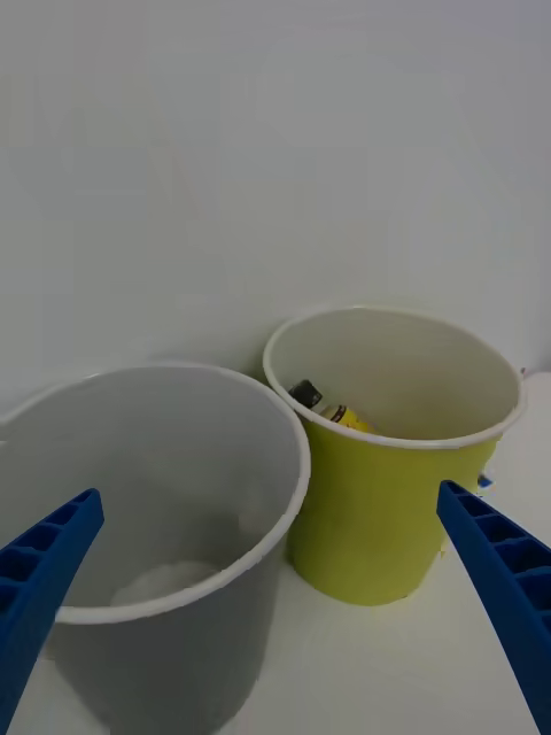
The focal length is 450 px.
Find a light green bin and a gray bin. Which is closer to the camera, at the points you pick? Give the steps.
Light green bin: at (390, 540), depth ≈ 36.0 cm
Gray bin: at (172, 540), depth ≈ 44.2 cm
Comparison: 36.0 < 44.2
Closer: light green bin
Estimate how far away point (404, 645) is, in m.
0.399
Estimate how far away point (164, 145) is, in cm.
30.7
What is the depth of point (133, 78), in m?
0.280
